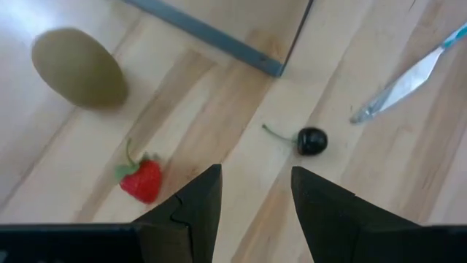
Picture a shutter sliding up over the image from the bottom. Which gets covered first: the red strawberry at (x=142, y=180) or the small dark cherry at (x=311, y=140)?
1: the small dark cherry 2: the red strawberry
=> 2: the red strawberry
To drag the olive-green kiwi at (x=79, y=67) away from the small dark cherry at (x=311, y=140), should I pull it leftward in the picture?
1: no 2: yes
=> 2: yes
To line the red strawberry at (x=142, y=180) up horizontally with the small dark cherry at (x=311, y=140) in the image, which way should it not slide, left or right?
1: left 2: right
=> 1: left
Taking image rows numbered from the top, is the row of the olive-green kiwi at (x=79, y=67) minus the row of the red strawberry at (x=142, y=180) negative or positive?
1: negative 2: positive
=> 1: negative
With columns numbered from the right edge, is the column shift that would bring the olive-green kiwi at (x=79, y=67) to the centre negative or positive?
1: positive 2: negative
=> 2: negative
